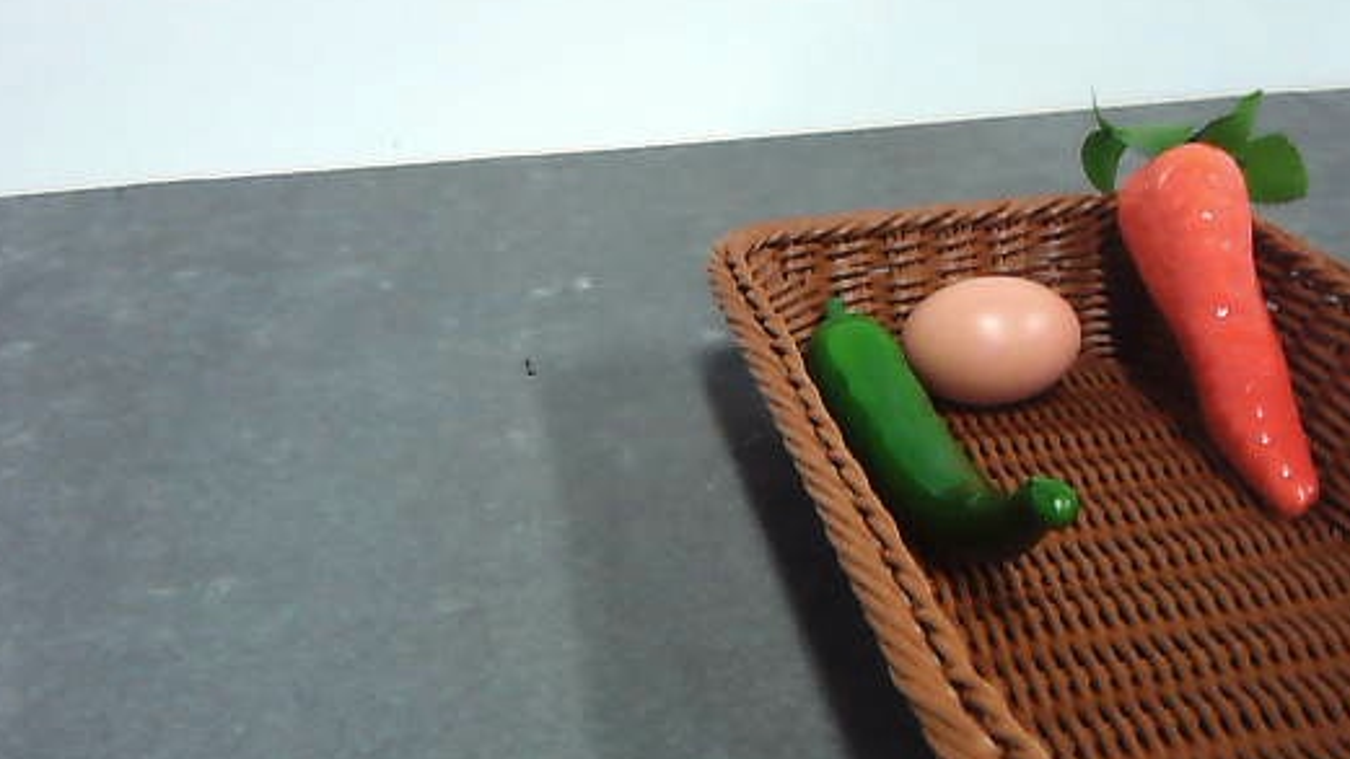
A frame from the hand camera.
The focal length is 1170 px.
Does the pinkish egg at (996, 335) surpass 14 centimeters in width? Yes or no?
No

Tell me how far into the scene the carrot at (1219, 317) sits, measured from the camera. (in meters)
0.370 meters

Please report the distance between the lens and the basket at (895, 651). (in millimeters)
228 millimeters

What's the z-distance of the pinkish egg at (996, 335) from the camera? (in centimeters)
38.5 centimeters

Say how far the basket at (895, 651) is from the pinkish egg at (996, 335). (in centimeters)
18.9 centimeters

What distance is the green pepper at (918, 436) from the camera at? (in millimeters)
341 millimeters

